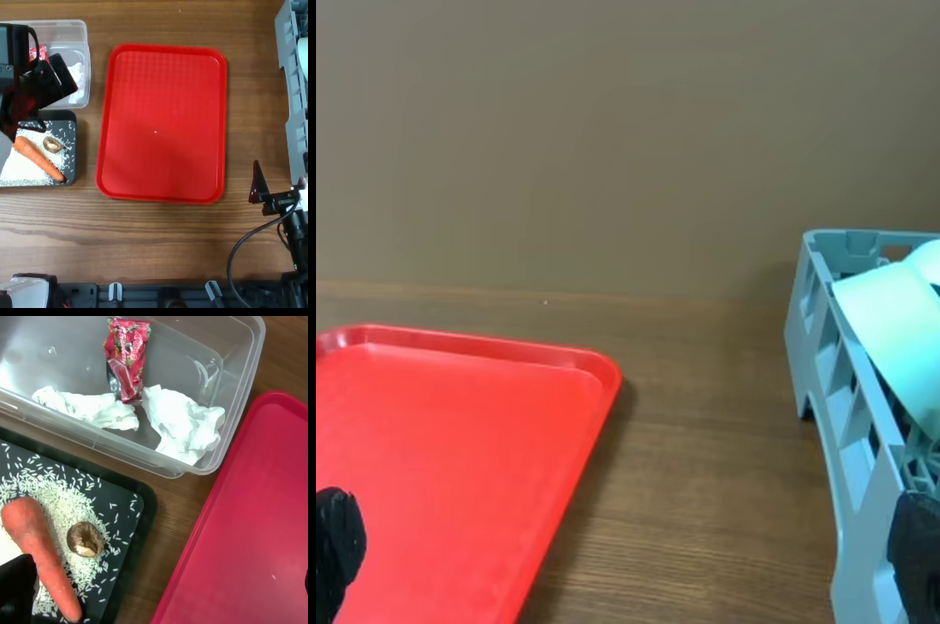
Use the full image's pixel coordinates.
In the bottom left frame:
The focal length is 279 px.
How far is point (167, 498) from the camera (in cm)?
35.2
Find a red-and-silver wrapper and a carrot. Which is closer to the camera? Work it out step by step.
Red-and-silver wrapper: pixel (128, 354), depth ≈ 34.3 cm
Carrot: pixel (36, 542), depth ≈ 28.1 cm
Compare the depths: 28.1 < 34.3
Answer: carrot
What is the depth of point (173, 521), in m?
0.350
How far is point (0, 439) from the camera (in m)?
0.313
